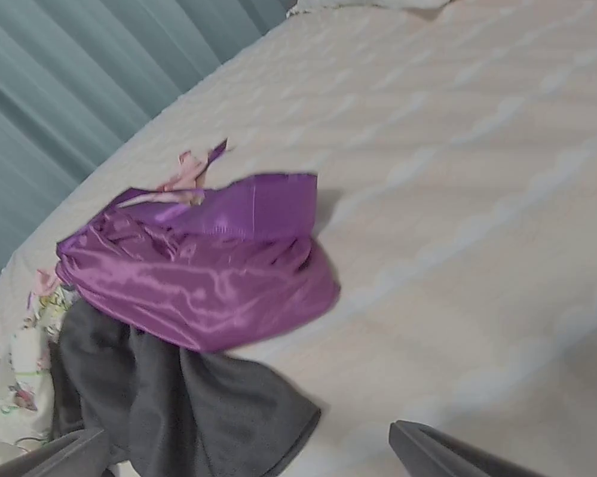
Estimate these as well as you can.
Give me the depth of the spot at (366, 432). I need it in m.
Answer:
0.131 metres
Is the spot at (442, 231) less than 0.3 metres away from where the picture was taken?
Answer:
yes
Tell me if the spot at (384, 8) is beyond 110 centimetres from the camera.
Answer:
no
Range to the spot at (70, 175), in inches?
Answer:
50.6 inches
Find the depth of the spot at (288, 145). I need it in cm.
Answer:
34.1 centimetres
